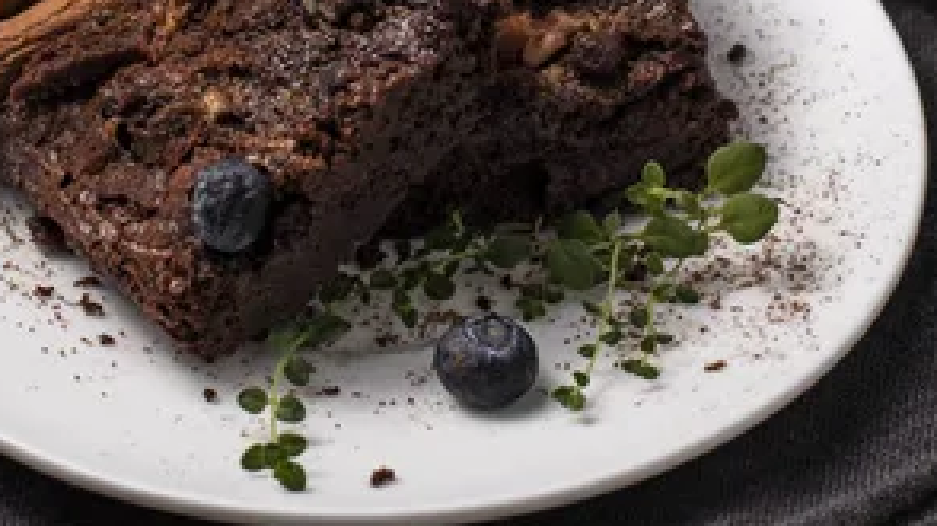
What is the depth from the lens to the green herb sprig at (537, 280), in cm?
61.6
